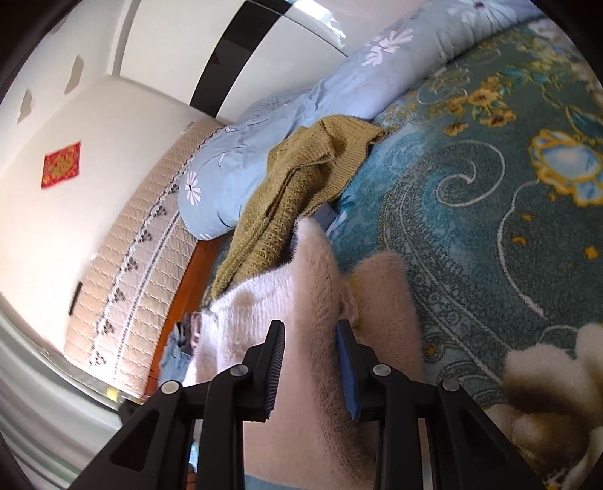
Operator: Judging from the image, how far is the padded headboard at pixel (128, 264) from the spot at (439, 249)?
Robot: about 119.3 cm
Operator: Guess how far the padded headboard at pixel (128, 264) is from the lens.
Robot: about 87.1 cm
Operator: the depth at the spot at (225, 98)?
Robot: about 146.0 cm
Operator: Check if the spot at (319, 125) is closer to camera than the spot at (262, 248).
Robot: no
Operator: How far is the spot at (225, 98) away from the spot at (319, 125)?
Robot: about 166.4 cm
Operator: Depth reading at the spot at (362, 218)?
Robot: about 26.7 cm
